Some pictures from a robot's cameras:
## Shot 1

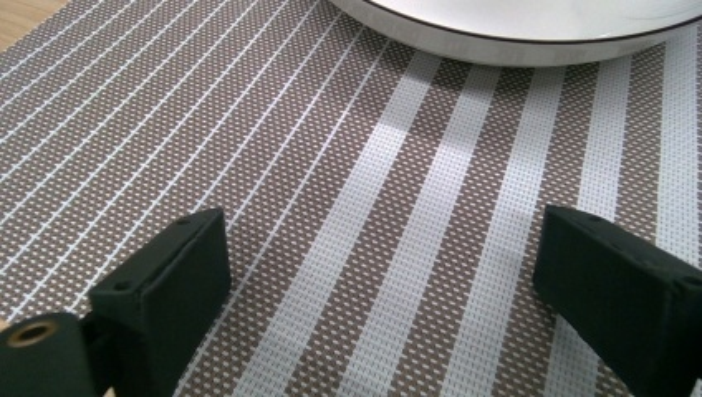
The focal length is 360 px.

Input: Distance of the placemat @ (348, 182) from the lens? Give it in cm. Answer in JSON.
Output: {"estimate_cm": 11}
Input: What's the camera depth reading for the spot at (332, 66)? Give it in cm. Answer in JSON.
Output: {"estimate_cm": 14}
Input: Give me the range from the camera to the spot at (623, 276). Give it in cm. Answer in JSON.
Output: {"estimate_cm": 6}
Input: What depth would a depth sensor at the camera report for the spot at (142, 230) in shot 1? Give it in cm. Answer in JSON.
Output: {"estimate_cm": 11}
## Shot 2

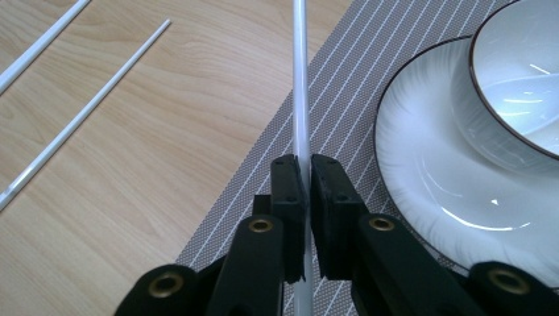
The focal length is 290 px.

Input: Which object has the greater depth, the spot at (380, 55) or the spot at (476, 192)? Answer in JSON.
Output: {"estimate": "spot at (380, 55)"}
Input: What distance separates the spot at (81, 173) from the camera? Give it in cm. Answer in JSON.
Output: {"estimate_cm": 25}
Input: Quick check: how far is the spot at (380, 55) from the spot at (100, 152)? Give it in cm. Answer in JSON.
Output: {"estimate_cm": 27}
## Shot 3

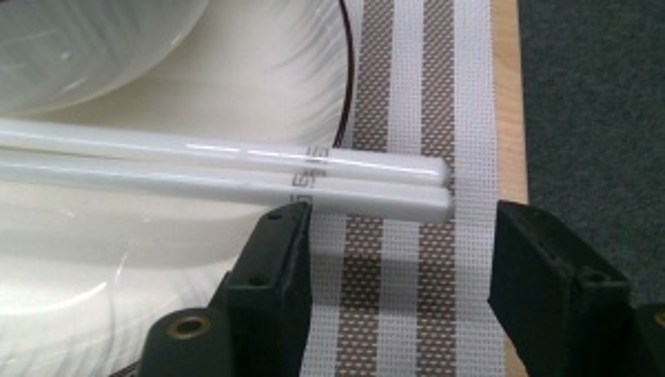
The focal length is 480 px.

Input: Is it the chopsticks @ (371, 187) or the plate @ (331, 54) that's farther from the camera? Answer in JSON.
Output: {"estimate": "plate"}
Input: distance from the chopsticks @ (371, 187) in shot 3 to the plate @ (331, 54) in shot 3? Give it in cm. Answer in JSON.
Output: {"estimate_cm": 5}
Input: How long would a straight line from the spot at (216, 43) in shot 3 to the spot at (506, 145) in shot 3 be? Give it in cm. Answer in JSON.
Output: {"estimate_cm": 10}
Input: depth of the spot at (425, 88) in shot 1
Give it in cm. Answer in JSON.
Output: {"estimate_cm": 13}
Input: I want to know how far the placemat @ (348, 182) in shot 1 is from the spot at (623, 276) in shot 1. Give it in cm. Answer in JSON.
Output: {"estimate_cm": 7}
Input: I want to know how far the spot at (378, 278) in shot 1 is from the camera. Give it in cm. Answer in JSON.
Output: {"estimate_cm": 10}
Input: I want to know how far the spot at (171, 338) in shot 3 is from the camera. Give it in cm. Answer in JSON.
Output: {"estimate_cm": 6}
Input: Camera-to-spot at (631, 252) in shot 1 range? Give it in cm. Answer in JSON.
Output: {"estimate_cm": 6}
